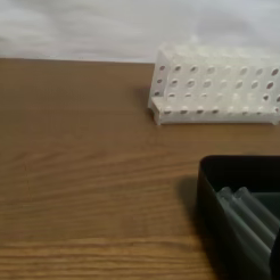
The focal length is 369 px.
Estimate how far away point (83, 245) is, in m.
0.307
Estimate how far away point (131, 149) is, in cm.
43.0
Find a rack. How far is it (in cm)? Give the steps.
Position in the image: (222, 86)
Endpoints: (223, 48), (223, 122)
Apparent size = 122 − 48 = 74 px
Actual size ≈ 9.9 cm
Distance from the camera = focal length × actual size / apparent size = 369 × 9.9 / 74 = 49.4 cm
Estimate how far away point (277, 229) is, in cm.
33.0
